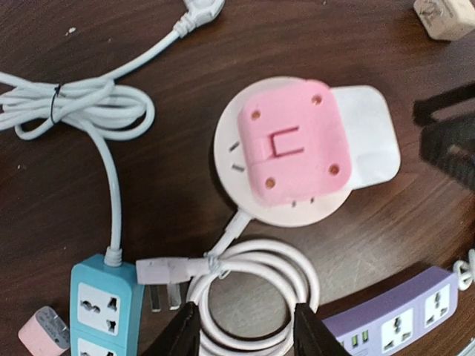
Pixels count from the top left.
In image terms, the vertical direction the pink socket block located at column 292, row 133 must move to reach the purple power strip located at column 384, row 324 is down.
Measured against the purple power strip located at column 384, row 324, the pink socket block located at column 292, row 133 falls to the left in the image.
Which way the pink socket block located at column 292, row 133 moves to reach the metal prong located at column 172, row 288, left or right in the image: left.
